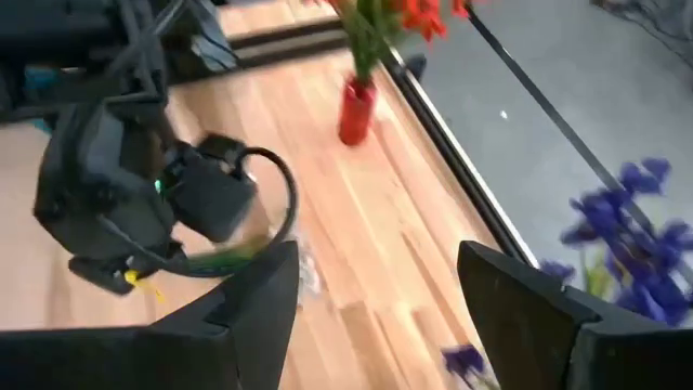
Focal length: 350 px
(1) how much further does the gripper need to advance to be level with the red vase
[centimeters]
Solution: 44.6
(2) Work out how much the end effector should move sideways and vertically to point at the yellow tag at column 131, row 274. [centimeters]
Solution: 18.2 to the left, then 9.6 down
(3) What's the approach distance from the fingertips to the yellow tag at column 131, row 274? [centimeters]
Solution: 13.4
